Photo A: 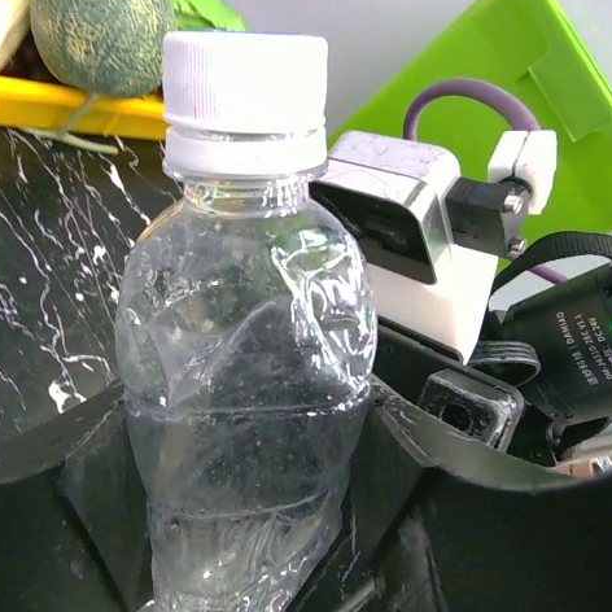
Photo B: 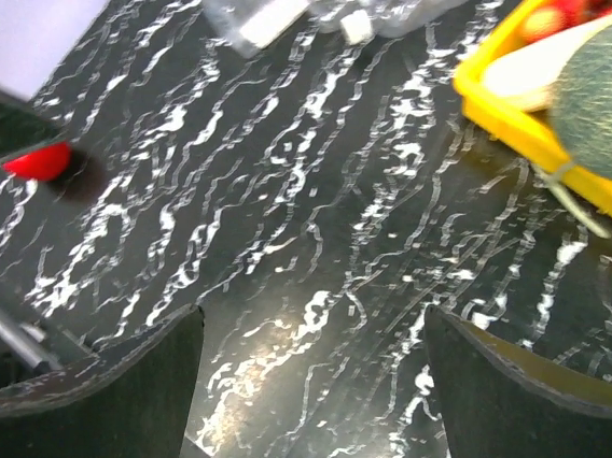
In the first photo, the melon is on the left.
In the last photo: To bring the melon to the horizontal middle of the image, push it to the left.
